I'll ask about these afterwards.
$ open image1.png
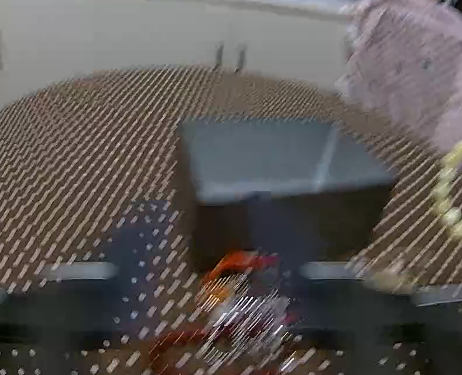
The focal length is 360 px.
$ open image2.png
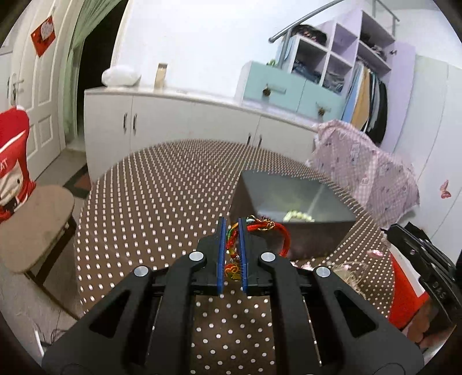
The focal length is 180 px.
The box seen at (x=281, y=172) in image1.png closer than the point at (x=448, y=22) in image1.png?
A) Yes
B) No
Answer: A) Yes
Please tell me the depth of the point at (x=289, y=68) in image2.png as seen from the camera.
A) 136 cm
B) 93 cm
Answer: B) 93 cm
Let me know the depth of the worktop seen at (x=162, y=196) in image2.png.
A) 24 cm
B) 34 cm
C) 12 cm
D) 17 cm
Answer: A) 24 cm
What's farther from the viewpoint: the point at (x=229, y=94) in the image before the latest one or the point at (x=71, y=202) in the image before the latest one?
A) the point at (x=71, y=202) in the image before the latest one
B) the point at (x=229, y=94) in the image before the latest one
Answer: B) the point at (x=229, y=94) in the image before the latest one
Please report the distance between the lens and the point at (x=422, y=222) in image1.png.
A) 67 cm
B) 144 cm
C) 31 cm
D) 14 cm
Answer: C) 31 cm
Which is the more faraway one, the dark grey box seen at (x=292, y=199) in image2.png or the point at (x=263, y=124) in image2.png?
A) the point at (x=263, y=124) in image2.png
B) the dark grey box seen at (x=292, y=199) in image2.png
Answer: A) the point at (x=263, y=124) in image2.png
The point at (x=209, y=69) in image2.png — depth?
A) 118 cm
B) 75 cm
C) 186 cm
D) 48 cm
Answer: A) 118 cm
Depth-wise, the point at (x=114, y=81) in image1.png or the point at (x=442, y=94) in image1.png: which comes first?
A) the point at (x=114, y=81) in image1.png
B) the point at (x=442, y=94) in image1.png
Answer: A) the point at (x=114, y=81) in image1.png
